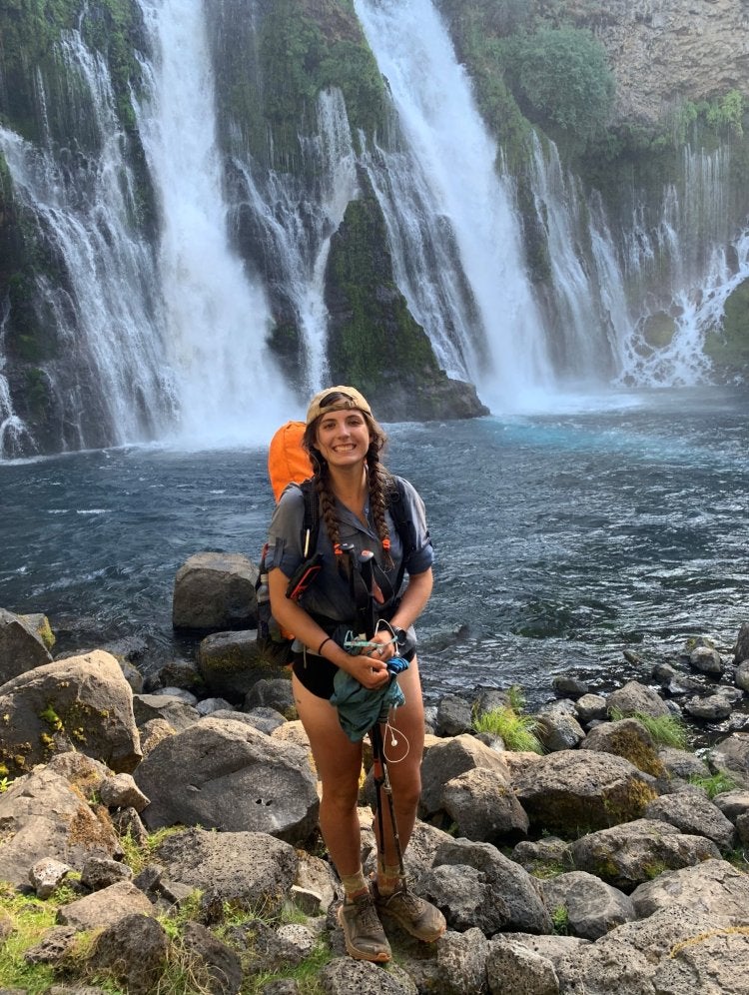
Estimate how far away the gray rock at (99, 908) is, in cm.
300.4
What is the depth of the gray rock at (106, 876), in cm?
337.5
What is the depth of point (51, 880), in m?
3.365
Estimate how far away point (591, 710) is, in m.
7.562
